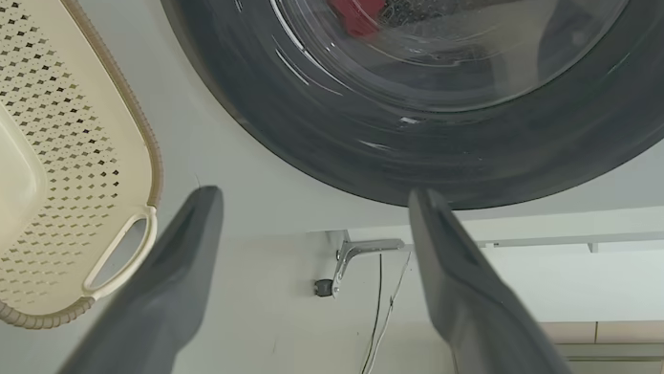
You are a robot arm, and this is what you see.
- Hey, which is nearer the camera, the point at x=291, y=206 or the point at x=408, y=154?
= point at x=408, y=154
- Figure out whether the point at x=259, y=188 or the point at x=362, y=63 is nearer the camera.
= point at x=362, y=63
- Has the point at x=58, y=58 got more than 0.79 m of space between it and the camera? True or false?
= False.
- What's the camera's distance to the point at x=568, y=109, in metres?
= 0.387
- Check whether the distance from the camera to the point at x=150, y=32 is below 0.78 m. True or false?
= True.
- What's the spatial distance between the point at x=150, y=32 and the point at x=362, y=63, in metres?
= 0.205
